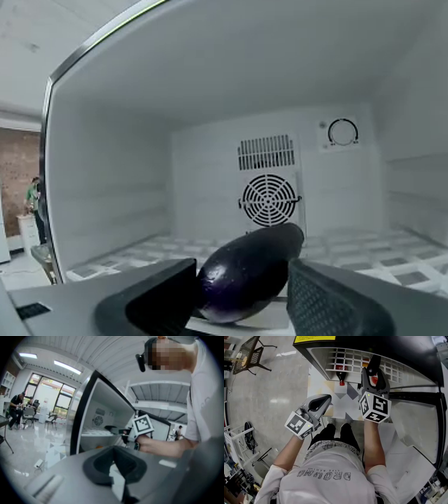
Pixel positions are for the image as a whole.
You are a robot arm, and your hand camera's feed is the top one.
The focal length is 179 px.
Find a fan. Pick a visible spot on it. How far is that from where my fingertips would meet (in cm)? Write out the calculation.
Where the fingertips would meet: at (229, 255), depth ≈ 10.7 cm
Fan: at (269, 197), depth ≈ 26.3 cm
Forward = object depth − fingertip depth = 26.3 − 10.7 = 15.6 cm
Right of the fingertips ≈ 4.9 cm
Down from the fingertips ≈ -1.4 cm
Straight-line distance = √(forward² + right² + down²) = √(15.6² + 4.9² + (-1.4)²) = 16.4 cm
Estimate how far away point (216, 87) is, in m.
0.19
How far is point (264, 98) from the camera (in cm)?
22.5
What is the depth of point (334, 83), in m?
0.19
